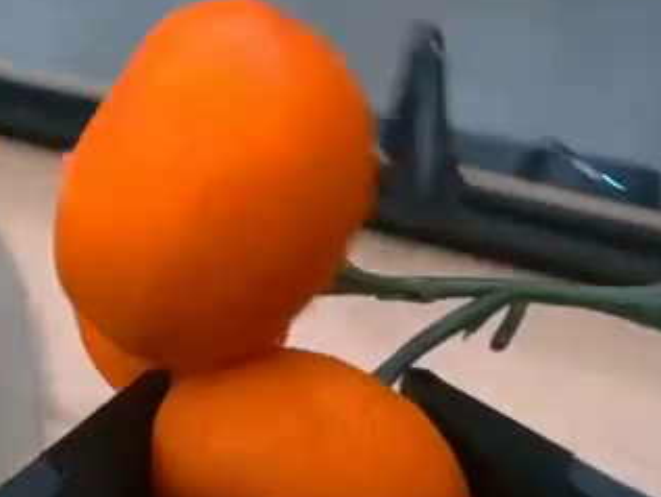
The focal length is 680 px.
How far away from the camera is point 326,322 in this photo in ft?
0.765

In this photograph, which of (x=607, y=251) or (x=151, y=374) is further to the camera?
(x=607, y=251)

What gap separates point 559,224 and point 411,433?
7.10 inches

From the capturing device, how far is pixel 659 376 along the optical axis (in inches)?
9.12

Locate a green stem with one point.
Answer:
[509, 303]

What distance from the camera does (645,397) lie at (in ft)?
0.747

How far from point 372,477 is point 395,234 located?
179 millimetres

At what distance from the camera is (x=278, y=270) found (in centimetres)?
8.2

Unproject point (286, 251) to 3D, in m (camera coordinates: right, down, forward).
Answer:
(-0.006, 0.000, 0.081)

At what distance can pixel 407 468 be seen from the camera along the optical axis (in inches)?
2.92

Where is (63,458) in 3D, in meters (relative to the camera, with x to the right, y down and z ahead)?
(-0.030, 0.023, 0.070)

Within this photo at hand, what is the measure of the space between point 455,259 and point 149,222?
179mm

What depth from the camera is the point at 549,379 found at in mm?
228

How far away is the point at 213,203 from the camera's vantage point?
0.077 meters

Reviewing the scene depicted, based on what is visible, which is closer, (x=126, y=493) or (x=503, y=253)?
(x=126, y=493)

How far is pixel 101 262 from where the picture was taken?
8.0 cm

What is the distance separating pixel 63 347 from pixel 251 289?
16.6cm

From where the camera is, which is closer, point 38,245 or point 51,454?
point 51,454
